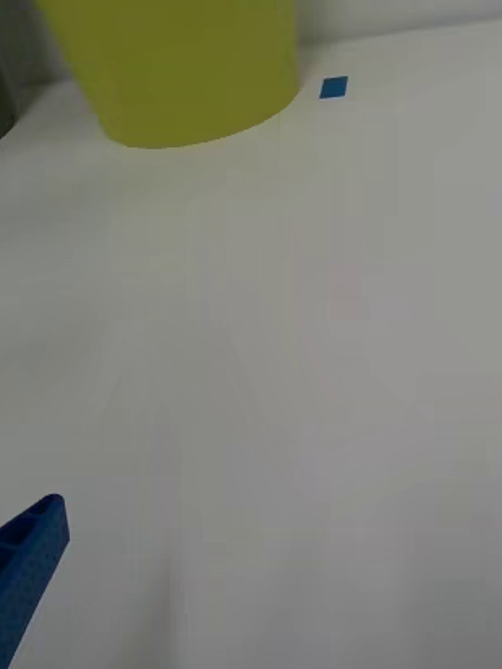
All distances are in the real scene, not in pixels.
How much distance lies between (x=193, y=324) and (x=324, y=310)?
6.1 centimetres

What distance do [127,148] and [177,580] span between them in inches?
13.31

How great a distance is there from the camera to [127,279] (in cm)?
33.3

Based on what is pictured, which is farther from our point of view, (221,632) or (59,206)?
(59,206)

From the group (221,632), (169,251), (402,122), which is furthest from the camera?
(402,122)

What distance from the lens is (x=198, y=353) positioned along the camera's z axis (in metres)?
0.280

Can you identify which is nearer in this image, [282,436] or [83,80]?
[282,436]

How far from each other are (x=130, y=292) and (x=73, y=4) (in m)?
0.194

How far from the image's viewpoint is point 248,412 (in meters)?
0.249

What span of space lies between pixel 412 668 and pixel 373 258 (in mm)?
186

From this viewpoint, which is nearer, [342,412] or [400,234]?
[342,412]

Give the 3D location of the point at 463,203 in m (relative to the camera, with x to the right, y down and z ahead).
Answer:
(0.111, -0.069, 0.322)

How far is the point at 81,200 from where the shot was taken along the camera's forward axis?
1.351 feet

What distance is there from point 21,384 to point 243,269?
0.115 metres

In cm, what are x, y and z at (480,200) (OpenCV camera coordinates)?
(12.0, -7.0, 32.2)

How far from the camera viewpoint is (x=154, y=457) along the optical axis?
0.242 metres

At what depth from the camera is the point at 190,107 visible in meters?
0.423

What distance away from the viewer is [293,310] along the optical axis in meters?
0.288

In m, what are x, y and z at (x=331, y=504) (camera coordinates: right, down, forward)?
(0.027, 0.056, 0.210)

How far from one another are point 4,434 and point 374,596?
165 millimetres

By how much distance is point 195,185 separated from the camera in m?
0.395

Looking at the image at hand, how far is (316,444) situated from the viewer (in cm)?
23.0

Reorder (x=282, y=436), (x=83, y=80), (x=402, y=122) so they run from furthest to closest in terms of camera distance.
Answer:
1. (x=83, y=80)
2. (x=402, y=122)
3. (x=282, y=436)
